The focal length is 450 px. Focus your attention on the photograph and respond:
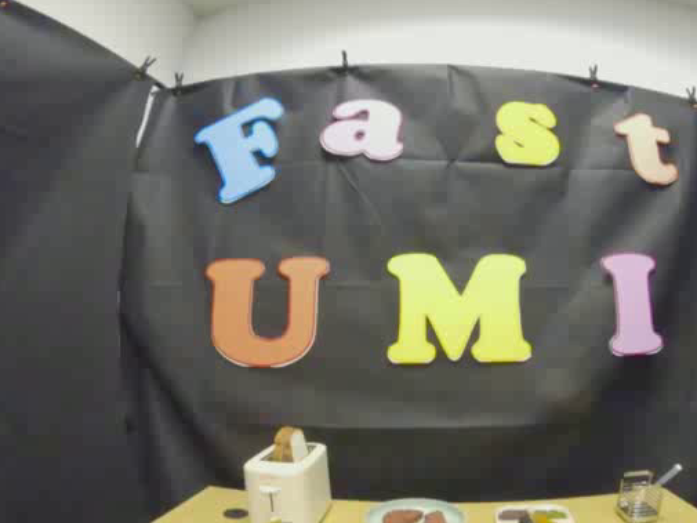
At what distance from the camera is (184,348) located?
3.677ft

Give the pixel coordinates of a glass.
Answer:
(638, 496)

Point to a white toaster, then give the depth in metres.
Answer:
(287,486), 0.706 metres

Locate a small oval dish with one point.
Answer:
[534, 515]

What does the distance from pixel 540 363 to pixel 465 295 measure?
0.266 metres

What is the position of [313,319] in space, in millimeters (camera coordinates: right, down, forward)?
(-87, 161, 1109)

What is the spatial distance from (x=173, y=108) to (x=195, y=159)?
0.954 ft

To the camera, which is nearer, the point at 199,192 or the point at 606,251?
the point at 606,251

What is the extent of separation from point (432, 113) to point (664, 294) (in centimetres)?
88.0

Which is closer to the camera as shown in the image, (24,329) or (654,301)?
(24,329)

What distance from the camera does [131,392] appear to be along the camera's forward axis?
1091 millimetres

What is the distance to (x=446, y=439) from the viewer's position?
3.154 feet

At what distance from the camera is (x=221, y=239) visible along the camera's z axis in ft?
4.006

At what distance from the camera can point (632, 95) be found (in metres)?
1.235

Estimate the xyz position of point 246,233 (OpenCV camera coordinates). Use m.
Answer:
(-0.278, -0.094, 1.218)

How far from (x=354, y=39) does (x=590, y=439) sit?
164.6 cm

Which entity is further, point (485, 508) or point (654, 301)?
point (654, 301)

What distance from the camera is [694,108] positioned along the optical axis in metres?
1.196

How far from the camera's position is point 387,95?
131.4cm

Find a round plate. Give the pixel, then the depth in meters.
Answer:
(414,522), 0.712 meters

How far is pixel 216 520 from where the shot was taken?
2.520ft
